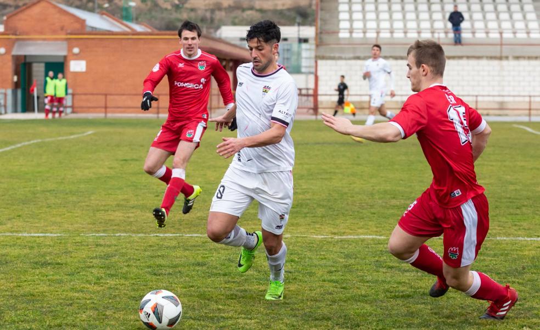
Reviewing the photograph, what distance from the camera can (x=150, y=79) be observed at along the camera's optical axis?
28.8 feet

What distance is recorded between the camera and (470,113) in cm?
502

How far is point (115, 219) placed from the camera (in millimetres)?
9336

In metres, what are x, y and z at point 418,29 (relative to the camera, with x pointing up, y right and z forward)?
(7.47, 8.25, 42.97)

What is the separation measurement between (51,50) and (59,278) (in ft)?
118

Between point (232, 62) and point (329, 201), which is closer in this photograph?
point (329, 201)

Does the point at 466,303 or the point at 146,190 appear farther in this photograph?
the point at 146,190

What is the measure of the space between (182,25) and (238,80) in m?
3.31

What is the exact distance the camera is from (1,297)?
560 centimetres

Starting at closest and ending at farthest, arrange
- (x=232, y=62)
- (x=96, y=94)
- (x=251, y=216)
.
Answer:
(x=251, y=216), (x=96, y=94), (x=232, y=62)

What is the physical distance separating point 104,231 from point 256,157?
3.29m

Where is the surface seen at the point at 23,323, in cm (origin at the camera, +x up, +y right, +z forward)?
(-101, -158, 497)

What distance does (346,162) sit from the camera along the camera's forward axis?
16.1 m

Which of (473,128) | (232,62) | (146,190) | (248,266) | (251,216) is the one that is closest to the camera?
(473,128)

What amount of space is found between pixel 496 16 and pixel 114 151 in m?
32.6

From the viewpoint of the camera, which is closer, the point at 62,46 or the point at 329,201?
the point at 329,201

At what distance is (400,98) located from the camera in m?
38.6

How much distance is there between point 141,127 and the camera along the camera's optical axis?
27.8m

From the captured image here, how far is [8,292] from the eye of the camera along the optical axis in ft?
18.8

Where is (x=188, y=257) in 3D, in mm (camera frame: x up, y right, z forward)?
(-849, -746, 7102)

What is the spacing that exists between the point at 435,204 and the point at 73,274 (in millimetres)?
3110

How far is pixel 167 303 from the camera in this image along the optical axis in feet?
16.1

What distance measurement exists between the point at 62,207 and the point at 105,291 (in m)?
4.64
